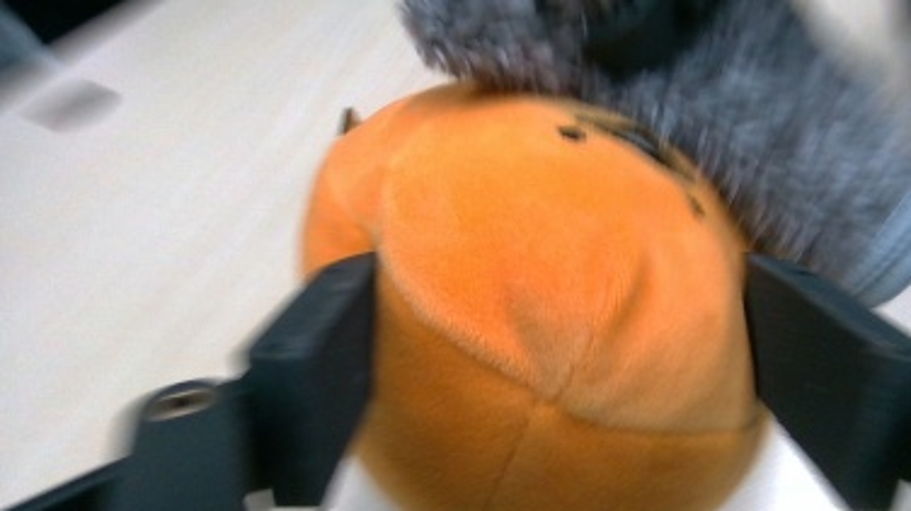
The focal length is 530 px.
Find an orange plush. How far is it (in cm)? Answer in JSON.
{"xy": [565, 420], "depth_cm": 7.4}
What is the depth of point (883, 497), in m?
0.062
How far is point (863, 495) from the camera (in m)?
0.062
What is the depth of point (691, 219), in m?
0.103
